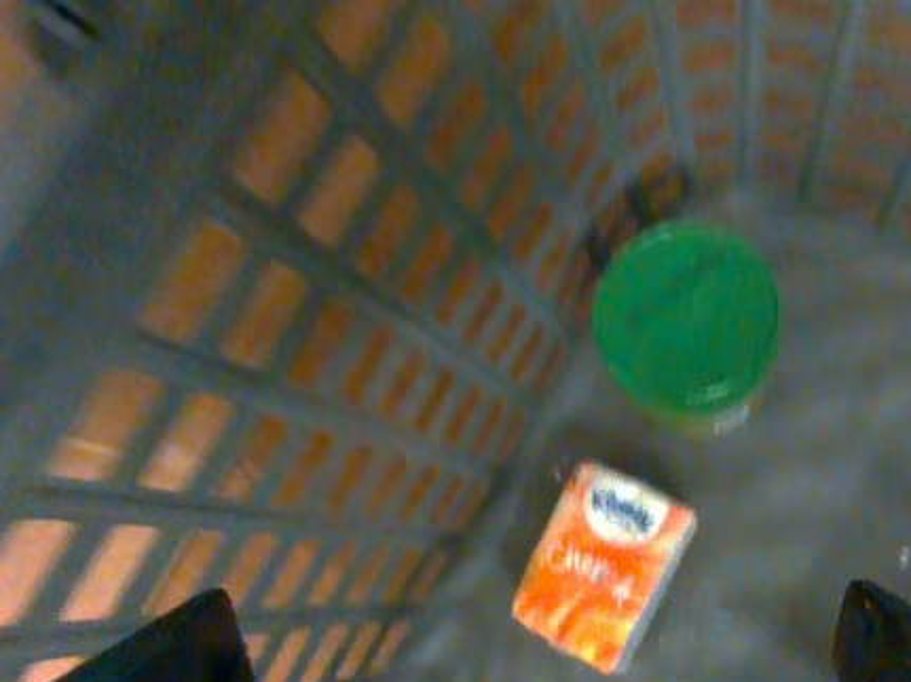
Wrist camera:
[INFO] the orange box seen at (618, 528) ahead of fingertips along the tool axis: 160 mm.
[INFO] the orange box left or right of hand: Right.
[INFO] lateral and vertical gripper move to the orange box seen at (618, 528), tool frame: Right 32 mm, down 109 mm.
